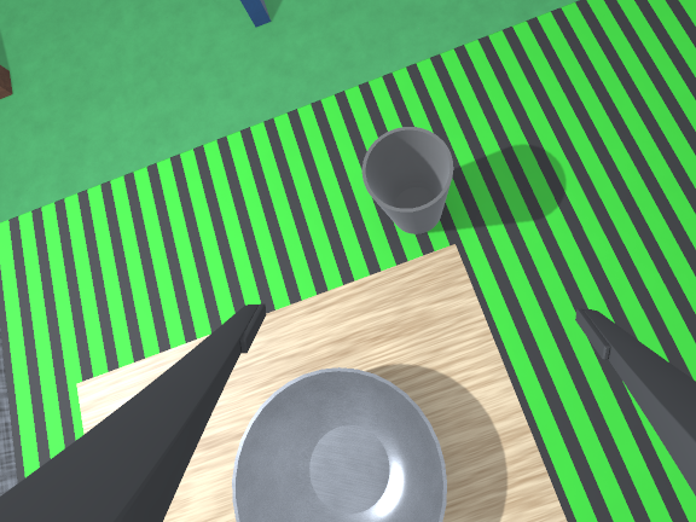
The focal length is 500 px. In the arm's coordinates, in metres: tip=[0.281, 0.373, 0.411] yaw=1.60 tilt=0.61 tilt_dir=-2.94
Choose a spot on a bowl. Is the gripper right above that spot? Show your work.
Bowl: pixel (340, 454)
Where the gripper would land if lowered straight down: (440, 347)
Gap right in the picture ≈ -0.093 m
Gap up in the picture ≈ -0.098 m
Picture right, in the arm's axes = (cos(yaw), sin(yaw)) = (cos(1.60), sin(1.60)) = (-0.029, 1.000)
Picture up, in the arm's axes = (-sin(yaw), cos(yaw)) = (-1.000, -0.029)
Move = gap right × picture right + gap up × picture up = -0.093 × (-0.029, 1.000) + (-0.098) × (-1.000, -0.029) = (0.101, -0.090) m
New position = tip + move = (0.281, 0.373) + (0.101, -0.090) = (0.382, 0.283) m
Length of the move = √(0.101² + (-0.090)²) = 0.135 m
Lined up (within 0.02 m)? 0.135 ≥ 0.02, so no
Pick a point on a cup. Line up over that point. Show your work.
Cup: pixel (409, 177)
Where the gripper would land if lowered straight down: (440, 347)
Gap right in the picture ≈ -0.028 m
Gap up in the picture ≈ 0.164 m
Picture right, in the arm's axes = (cos(yaw), sin(yaw)) = (cos(1.60), sin(1.60)) = (-0.029, 1.000)
Picture up, in the arm's axes = (-sin(yaw), cos(yaw)) = (-1.000, -0.029)
Move = gap right × picture right + gap up × picture up = -0.028 × (-0.029, 1.000) + 0.164 × (-1.000, -0.029) = (-0.163, -0.033) m
New position = tip + move = (0.281, 0.373) + (-0.163, -0.033) = (0.118, 0.340) m
Length of the move = √((-0.163)² + (-0.033)²) = 0.166 m
Lined up before the move (within 0.02 m)? 0.166 ≥ 0.02, so no
